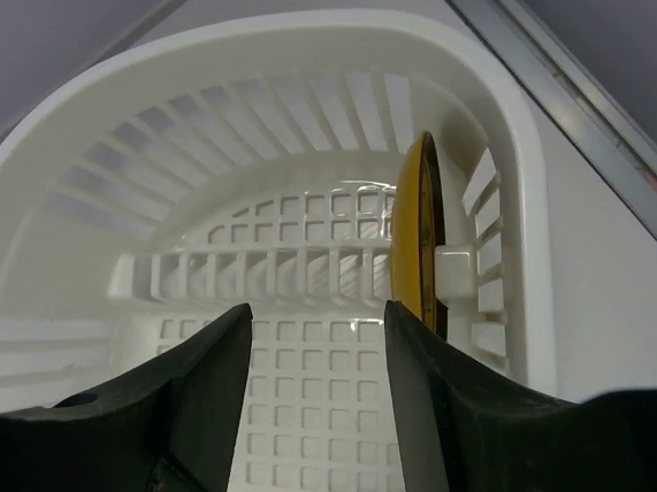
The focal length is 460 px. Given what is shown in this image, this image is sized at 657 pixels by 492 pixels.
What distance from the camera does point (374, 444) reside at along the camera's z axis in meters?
0.320

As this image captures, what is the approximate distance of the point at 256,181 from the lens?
38.3cm

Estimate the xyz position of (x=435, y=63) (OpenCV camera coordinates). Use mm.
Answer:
(53, -90, 224)

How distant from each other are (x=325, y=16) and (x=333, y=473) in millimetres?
296

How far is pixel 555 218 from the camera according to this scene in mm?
334

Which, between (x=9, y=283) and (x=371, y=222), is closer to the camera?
(x=9, y=283)

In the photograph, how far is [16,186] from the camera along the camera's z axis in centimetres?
27.0

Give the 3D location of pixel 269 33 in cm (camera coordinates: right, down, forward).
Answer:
(-3.0, -10.8, 23.3)

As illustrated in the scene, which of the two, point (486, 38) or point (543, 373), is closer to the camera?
point (543, 373)

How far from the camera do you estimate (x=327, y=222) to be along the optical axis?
36.4 centimetres

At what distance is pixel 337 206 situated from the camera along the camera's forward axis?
370 millimetres

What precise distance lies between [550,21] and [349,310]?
0.935 feet

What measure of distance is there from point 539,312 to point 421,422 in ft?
0.359

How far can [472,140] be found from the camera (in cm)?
24.7

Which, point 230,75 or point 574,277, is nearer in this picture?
point 230,75

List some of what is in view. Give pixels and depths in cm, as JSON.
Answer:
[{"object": "metal strip", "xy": [560, 91], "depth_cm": 35.5}]

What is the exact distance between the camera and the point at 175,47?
0.241 metres

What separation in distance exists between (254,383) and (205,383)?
27.5 centimetres
